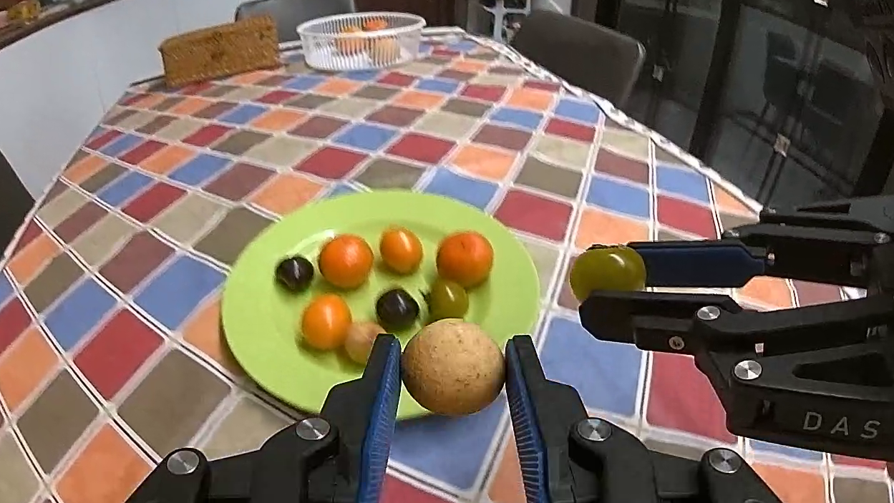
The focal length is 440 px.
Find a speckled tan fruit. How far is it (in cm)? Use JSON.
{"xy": [451, 364], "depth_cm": 11.1}
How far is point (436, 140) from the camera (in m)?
0.52
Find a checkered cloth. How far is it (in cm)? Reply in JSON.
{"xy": [93, 364], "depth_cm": 23.4}
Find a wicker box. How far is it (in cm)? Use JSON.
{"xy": [244, 45], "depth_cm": 76.3}
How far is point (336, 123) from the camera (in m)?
0.56
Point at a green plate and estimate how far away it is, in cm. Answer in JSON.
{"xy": [260, 313], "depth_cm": 27.4}
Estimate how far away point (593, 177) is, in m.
0.47
